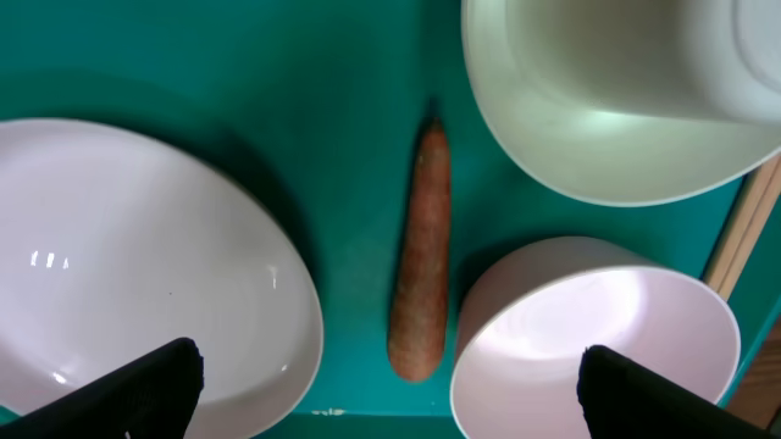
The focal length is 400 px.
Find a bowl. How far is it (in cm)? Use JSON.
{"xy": [574, 294], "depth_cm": 20.1}
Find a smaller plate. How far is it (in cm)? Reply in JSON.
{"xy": [150, 260], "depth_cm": 18.8}
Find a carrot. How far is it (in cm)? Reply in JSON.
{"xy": [419, 312], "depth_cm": 17.7}
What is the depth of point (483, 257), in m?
0.19
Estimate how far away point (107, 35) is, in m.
0.15
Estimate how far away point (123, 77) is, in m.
0.15
